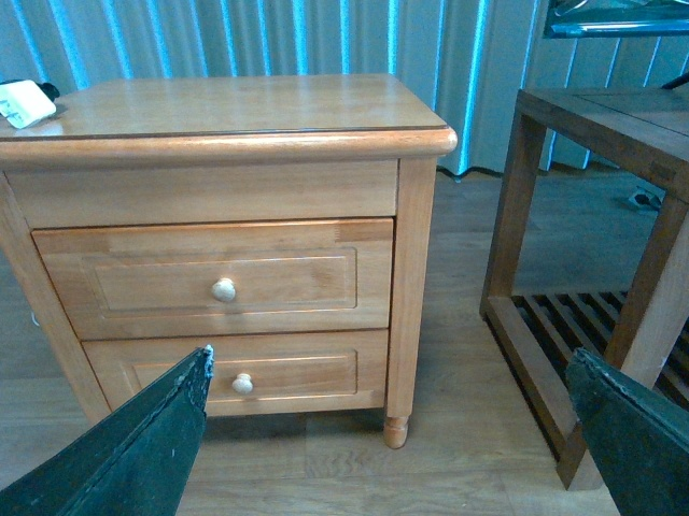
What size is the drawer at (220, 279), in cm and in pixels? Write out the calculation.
Physical size ≈ 36.9 cm
Opposite edges: (53, 285), (390, 273)
Apparent size = √((390 - 53)² + (285 - 273)²) = 337 px
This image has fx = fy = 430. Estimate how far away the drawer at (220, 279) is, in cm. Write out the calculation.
Distance from the camera = focal length × physical size / apparent size = 430 × 36.9 / 337 = 47.1 cm
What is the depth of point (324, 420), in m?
0.712
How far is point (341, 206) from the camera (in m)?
0.434
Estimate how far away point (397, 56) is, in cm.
138.1
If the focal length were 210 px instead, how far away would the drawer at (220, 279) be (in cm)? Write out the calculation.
Distance from the camera = focal length × physical size / apparent size = 210 × 36.9 / 337 = 23.0 cm
